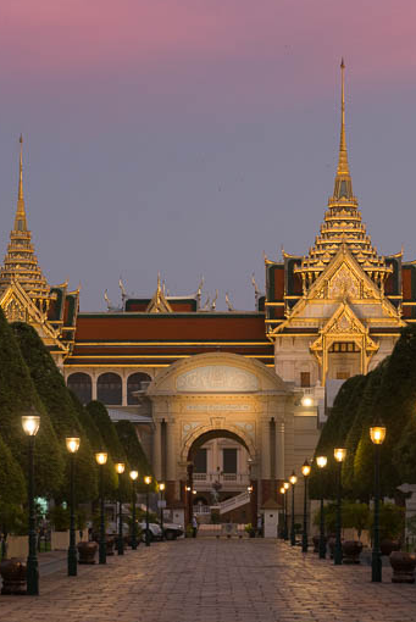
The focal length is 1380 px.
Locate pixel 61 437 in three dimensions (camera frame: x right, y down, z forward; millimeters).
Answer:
(-4891, 4222, 46253)

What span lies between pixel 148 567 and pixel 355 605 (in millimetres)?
19087

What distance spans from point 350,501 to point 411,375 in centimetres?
1778

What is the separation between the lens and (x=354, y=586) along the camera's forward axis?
32338 millimetres

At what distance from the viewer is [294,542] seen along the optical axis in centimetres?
7448

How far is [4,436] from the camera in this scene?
121 ft

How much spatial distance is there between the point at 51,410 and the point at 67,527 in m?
9.16

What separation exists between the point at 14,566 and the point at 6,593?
0.88 meters

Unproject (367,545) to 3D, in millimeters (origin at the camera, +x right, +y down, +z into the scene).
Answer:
(6382, 9381, 54991)

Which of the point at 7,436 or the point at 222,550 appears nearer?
the point at 7,436

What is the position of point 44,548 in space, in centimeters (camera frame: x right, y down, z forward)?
(-702, 1019, 5938)

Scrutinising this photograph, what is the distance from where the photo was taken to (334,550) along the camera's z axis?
46238 millimetres

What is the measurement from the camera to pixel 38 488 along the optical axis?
40142mm

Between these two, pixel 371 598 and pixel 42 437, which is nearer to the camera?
pixel 371 598

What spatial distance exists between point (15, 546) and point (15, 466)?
23.9 feet

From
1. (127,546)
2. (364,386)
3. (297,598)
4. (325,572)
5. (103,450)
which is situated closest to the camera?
(297,598)

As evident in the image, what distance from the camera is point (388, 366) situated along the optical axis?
4569cm

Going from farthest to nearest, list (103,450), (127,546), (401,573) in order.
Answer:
1. (127,546)
2. (103,450)
3. (401,573)

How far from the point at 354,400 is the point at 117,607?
3614cm

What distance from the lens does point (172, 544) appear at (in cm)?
7803

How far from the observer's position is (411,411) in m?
43.3

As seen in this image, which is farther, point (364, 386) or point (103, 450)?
point (364, 386)

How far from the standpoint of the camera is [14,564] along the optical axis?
93.9 ft
